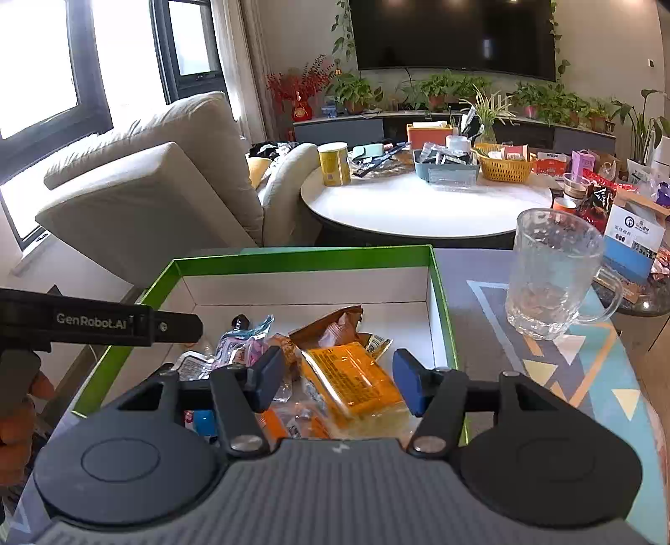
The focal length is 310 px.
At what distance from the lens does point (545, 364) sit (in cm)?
21.8

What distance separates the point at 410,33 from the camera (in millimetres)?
1625

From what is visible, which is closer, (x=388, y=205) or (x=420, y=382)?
(x=420, y=382)

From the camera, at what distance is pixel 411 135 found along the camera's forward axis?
1001 mm

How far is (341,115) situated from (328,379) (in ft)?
7.390

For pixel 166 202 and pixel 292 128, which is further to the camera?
pixel 292 128

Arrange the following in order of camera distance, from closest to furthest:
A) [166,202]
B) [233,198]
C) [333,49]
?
[166,202]
[233,198]
[333,49]

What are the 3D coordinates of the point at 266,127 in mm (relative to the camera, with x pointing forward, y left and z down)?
(2092, 541, -1134)

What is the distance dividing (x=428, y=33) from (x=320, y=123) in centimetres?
105.4

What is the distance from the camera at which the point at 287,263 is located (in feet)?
0.961

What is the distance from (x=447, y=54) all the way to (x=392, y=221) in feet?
6.220

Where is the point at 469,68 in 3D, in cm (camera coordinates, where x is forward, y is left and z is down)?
(169.0, -92.5, -148.8)

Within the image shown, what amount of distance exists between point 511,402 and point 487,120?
1.110m

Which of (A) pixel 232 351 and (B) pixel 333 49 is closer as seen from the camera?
(A) pixel 232 351

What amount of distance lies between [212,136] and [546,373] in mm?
600

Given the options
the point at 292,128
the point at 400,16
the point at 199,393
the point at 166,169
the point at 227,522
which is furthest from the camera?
the point at 292,128

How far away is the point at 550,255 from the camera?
0.632ft

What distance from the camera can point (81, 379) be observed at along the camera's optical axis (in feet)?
2.694

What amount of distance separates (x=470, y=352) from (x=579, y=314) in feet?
0.455

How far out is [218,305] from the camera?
33.4 centimetres

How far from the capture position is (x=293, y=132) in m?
2.163

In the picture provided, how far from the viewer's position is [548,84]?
156.5 cm

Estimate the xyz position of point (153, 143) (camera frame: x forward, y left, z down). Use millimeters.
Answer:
(464, 344, -252)
